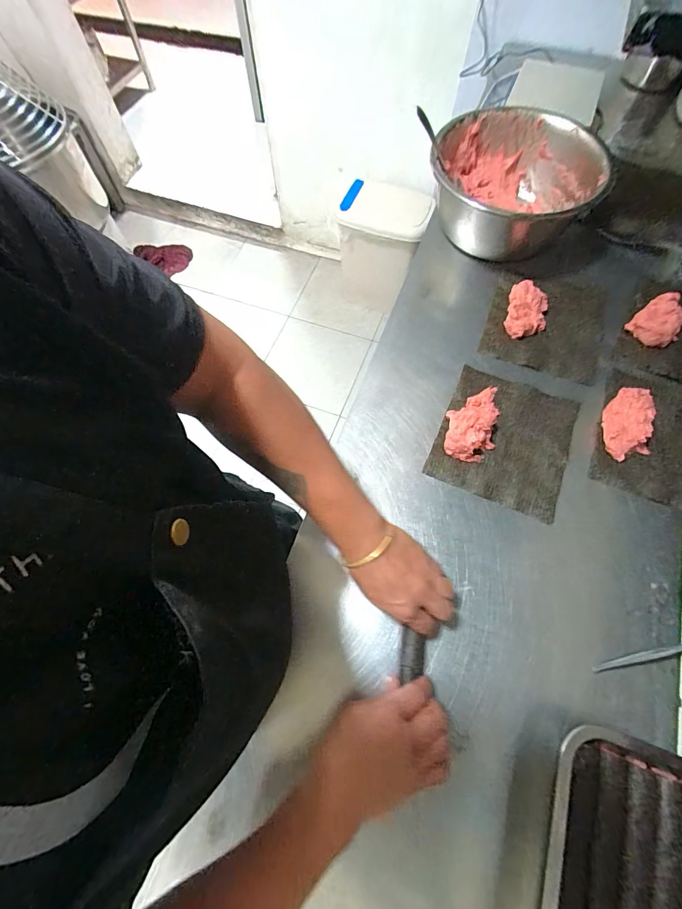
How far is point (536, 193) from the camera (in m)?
0.617
